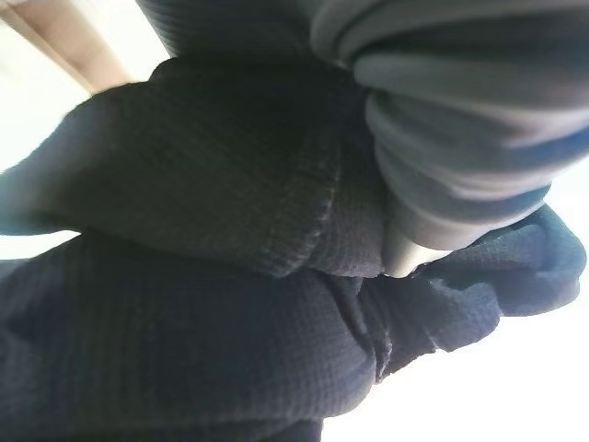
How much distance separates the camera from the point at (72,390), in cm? The point at (72,390) sits about 6.8 centimetres away.
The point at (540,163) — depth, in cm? Around 6.0 centimetres.
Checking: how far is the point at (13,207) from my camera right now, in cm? That's 9.1 centimetres.
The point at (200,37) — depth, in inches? Roughly 2.8 inches.
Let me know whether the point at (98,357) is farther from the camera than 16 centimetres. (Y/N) N
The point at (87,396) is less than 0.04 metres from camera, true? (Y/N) N
